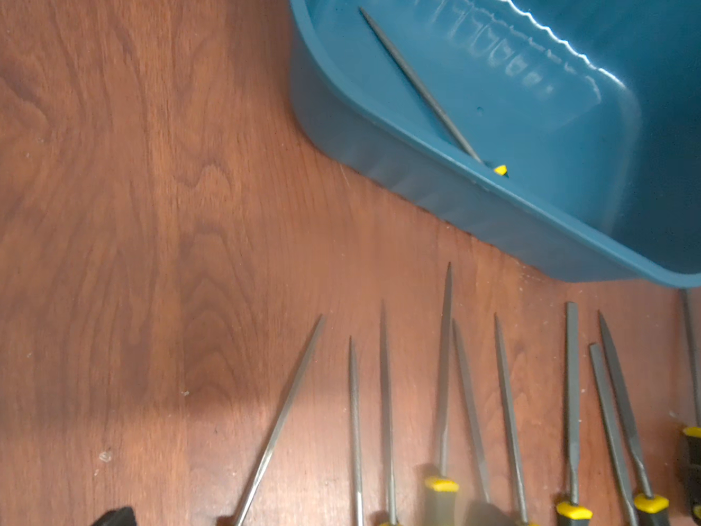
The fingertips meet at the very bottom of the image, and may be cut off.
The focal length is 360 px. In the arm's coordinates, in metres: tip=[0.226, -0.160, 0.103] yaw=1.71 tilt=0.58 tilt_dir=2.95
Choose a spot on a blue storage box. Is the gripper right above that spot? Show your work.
Blue storage box: pixel (623, 94)
Going straight down, the gripper lands at: (268, 429)
Gap right in the picture ≈ 0.228 m
Gap up in the picture ≈ 0.191 m
Picture right, in the arm's axes = (cos(yaw), sin(yaw)) = (cos(1.71), sin(1.71)) = (-0.139, 0.990)
Picture up, in the arm's axes = (-sin(yaw), cos(yaw)) = (-0.990, -0.139)
Move = gap right × picture right + gap up × picture up = 0.228 × (-0.139, 0.990) + 0.191 × (-0.990, -0.139) = (-0.221, 0.199) m
New position = tip + move = (0.226, -0.160) + (-0.221, 0.199) = (0.005, 0.039) m
Distance to move = √((-0.221)² + 0.199²) = 0.297 m
Lined up (within 0.02 m)? 0.297 ≥ 0.02, so no
